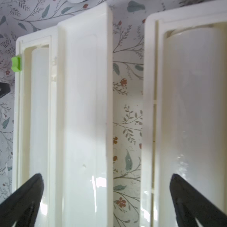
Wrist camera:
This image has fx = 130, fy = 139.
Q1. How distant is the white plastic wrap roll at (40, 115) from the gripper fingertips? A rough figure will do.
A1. 0.15m

